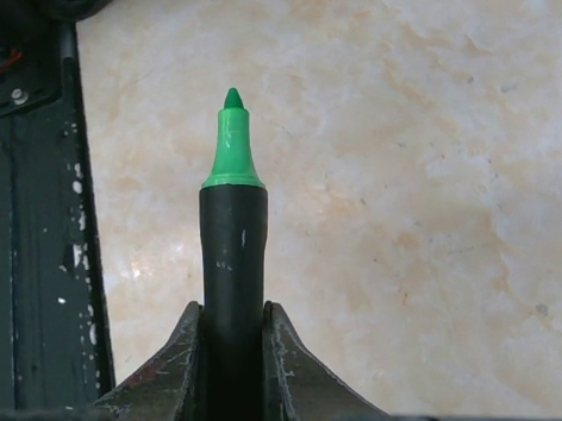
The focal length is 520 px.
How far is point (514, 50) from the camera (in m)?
0.358
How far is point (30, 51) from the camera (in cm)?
48.3
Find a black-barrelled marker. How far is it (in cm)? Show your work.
Pixel: (233, 310)
Edge pixels: (204, 296), (263, 296)
Size in the image = 263 - 204 = 59 px
Physical size ≈ 1.4 cm
Depth = focal length × physical size / size in the image = 520 × 1.4 / 59 = 12.3 cm
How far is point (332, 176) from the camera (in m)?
0.358
